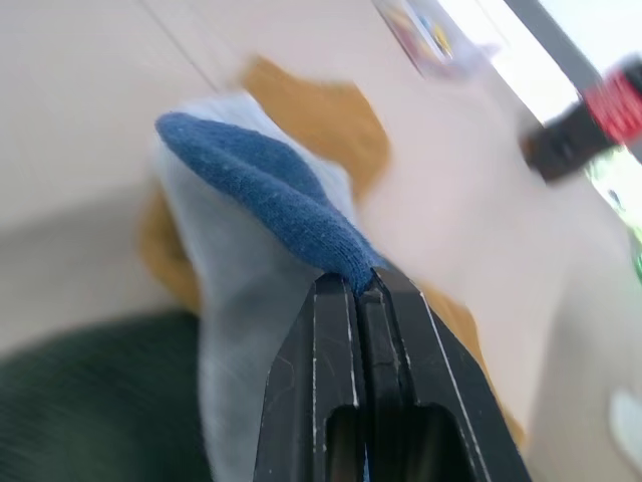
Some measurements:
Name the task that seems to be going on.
Picking up socks or small cloth items
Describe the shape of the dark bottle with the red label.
Roughly cylindrical
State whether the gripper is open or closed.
The gripper is closed, pinching a piece of fabric.
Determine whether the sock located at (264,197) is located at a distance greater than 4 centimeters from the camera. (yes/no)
yes
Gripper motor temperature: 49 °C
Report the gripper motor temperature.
The gripper motor temperature is 49 °C.
